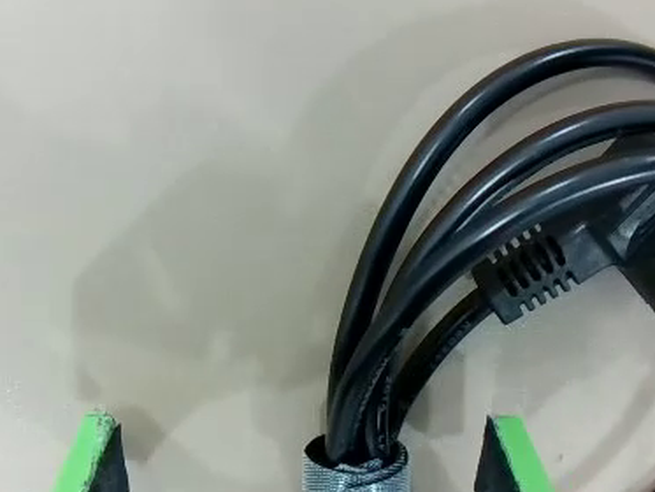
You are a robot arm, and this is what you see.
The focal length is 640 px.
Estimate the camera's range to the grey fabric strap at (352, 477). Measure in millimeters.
~130 millimeters
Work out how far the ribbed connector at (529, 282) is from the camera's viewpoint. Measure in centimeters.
~12.9 centimeters
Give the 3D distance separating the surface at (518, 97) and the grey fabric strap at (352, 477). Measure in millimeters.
~92 millimeters
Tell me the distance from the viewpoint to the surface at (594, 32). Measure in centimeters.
~13.5 centimeters
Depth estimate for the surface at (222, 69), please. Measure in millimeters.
~128 millimeters
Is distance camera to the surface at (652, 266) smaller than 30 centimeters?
Yep
